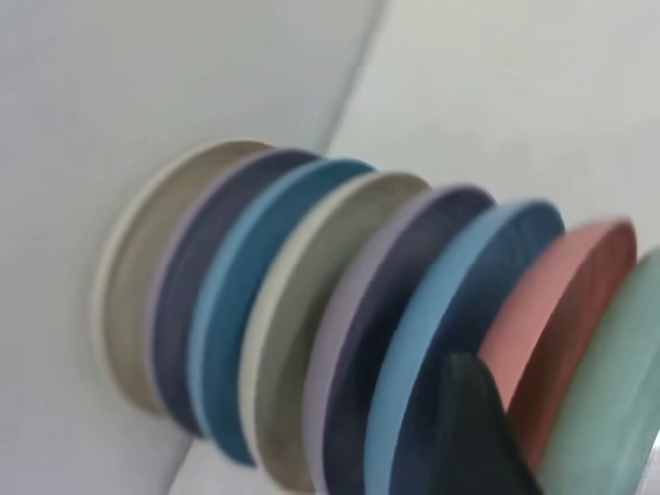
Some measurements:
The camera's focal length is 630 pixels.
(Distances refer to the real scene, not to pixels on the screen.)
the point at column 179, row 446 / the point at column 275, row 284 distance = 262mm
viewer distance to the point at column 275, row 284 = 309mm
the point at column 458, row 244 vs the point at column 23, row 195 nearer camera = The point at column 458, row 244
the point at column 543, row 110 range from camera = 482mm
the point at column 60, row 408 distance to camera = 402mm
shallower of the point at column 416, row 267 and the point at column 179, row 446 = The point at column 416, row 267
